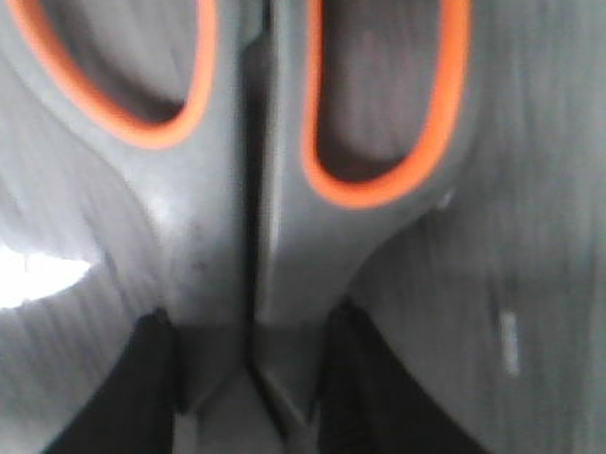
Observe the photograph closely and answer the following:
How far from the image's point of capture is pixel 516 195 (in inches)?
5.47

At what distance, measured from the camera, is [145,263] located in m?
0.134

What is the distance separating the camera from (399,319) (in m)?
0.140

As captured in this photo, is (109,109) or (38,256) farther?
(38,256)

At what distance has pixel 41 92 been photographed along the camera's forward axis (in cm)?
10.6

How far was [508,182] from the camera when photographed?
0.138 meters

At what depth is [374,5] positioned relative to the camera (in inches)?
5.07

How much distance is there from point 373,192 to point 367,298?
0.033 metres

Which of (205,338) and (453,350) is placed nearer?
(205,338)

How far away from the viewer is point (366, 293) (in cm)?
13.9

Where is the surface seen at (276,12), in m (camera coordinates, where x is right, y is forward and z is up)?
(-0.004, 0.109, 0.034)

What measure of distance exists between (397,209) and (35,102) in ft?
0.226

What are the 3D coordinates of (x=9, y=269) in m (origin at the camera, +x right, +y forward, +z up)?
(-0.055, 0.131, -0.008)

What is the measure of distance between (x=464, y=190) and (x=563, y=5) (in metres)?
0.039

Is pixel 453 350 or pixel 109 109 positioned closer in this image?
pixel 109 109

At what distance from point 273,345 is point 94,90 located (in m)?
0.049

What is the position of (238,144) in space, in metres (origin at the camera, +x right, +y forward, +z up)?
(-0.010, 0.113, 0.013)

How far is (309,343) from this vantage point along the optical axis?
4.53 inches

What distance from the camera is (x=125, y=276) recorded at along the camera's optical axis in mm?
134
